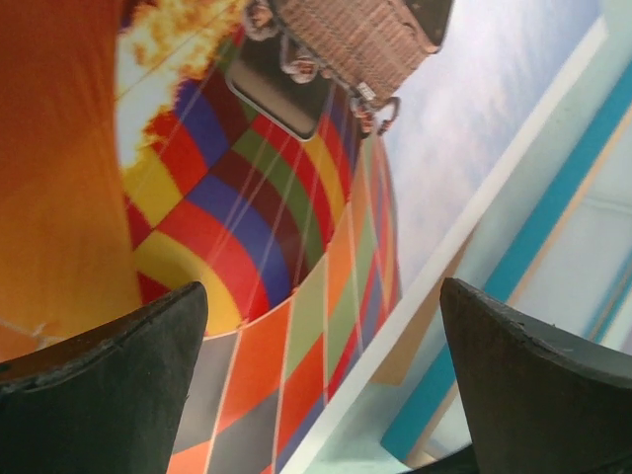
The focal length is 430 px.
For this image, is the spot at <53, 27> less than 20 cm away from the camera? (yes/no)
Yes

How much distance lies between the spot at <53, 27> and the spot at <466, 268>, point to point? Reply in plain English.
The direct distance between the spot at <53, 27> and the spot at <466, 268> works out to 25.4 cm.

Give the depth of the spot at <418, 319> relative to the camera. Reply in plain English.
The depth of the spot at <418, 319> is 25.4 cm.

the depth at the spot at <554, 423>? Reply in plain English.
The distance between the lens and the spot at <554, 423> is 7.7 cm.

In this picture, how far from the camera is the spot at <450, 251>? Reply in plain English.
Along the camera's viewing axis, the spot at <450, 251> is 25.5 cm out.

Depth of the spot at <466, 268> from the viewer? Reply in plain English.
Along the camera's viewing axis, the spot at <466, 268> is 28.3 cm out.

